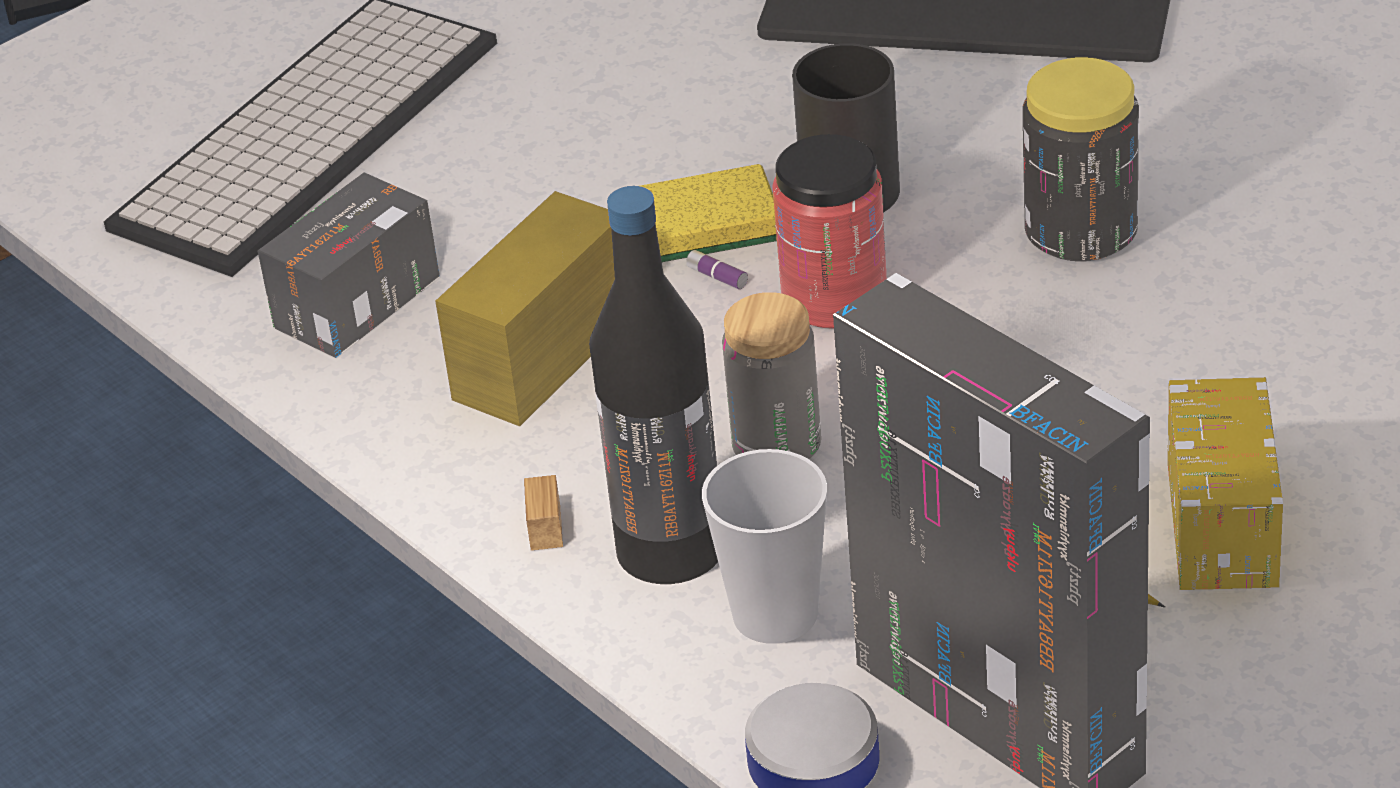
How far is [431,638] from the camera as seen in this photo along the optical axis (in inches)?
125.06

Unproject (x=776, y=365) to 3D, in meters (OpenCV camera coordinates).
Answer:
(0.053, -0.020, 2.278)

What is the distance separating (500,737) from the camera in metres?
3.068

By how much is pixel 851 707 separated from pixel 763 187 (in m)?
0.580

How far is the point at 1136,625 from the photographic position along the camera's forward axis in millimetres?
2001

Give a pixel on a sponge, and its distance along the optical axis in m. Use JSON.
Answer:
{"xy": [713, 212], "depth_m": 2.544}

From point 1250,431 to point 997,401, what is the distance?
358mm

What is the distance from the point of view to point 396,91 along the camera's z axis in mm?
2719

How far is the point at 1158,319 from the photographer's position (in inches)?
96.13

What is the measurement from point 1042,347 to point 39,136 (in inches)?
34.56

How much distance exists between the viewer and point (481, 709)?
3098 millimetres

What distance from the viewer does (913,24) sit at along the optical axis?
274.3cm

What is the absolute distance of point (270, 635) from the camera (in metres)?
3.198

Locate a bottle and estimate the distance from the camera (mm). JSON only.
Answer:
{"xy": [652, 406], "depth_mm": 2162}

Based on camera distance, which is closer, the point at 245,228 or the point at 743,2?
the point at 245,228

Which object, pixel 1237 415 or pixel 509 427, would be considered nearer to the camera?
pixel 1237 415

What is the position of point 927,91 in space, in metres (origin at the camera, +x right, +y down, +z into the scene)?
(0.185, -0.247, 2.689)

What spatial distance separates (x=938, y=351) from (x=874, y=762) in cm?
29.6

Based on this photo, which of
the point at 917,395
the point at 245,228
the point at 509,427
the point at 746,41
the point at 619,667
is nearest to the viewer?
the point at 917,395
